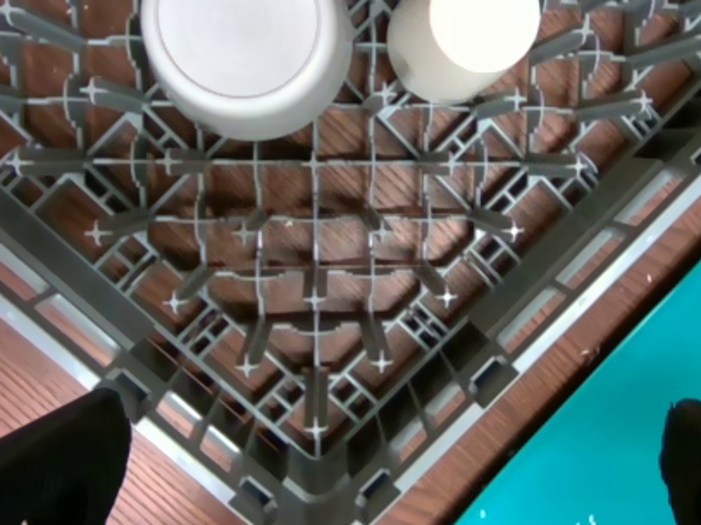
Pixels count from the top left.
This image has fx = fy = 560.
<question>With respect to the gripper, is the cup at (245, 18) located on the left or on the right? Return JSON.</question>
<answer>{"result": "left"}</answer>
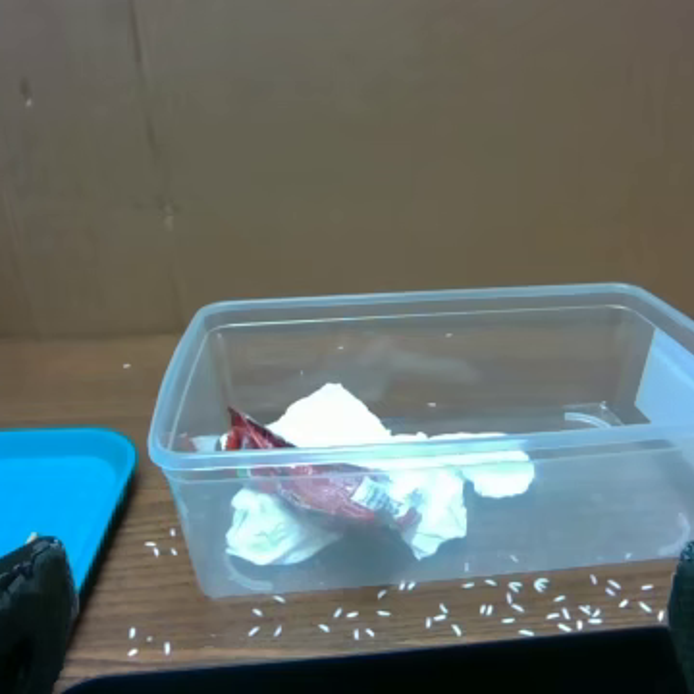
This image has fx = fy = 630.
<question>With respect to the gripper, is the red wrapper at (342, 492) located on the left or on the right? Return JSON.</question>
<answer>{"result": "left"}</answer>
